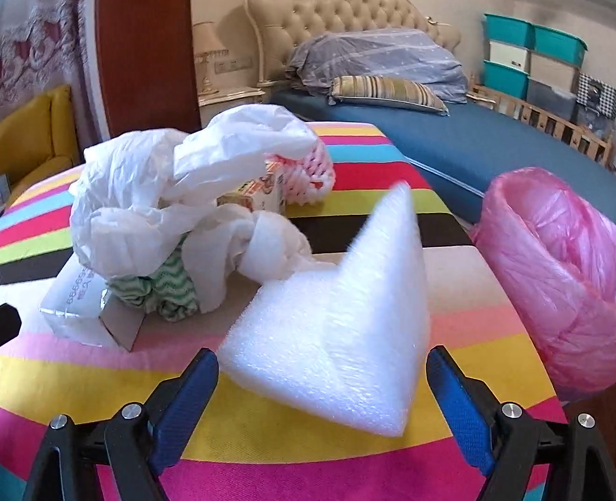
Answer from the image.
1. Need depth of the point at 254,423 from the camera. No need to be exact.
Approximately 11 cm.
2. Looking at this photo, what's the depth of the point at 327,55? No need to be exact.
140 cm or so.
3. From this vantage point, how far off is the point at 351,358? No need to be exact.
I'd say 9 cm.
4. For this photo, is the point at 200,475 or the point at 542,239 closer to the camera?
The point at 200,475.
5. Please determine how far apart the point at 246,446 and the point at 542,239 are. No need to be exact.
They're about 41 cm apart.
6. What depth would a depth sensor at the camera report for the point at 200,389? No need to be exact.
Roughly 9 cm from the viewpoint.
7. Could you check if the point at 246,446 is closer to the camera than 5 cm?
no
